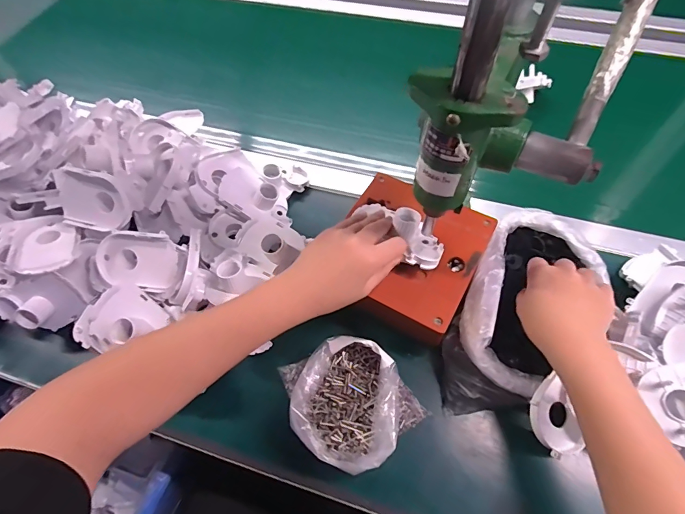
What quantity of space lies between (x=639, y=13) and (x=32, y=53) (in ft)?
3.36

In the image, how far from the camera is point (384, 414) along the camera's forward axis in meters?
0.35

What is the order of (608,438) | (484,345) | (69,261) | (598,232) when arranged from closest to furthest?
(608,438) < (484,345) < (69,261) < (598,232)

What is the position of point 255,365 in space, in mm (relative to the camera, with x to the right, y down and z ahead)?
(-93, 117, 421)

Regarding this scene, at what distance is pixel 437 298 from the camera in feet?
1.27

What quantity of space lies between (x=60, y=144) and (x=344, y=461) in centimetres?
49.6

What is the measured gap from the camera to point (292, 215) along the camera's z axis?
0.55 metres

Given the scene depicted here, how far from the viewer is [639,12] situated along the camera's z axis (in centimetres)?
26.0

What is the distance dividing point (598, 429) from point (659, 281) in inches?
7.56

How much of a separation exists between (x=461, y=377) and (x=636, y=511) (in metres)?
0.16

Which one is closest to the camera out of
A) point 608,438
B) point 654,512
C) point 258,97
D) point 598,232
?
point 654,512

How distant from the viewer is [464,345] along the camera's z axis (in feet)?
1.26

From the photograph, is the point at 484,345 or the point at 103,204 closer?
the point at 484,345

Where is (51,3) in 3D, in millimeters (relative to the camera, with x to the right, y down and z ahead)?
(-640, -556, 861)

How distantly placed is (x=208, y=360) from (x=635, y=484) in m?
0.33

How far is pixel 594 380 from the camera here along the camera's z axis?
314 mm

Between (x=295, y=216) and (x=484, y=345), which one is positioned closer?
(x=484, y=345)

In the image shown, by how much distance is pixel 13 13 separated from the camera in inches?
32.03

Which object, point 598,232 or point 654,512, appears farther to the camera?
point 598,232

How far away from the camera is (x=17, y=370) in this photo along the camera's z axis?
0.45 m

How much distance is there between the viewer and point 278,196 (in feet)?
1.67

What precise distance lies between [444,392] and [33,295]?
457mm

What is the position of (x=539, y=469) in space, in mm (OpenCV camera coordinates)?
(195, 211, 390)
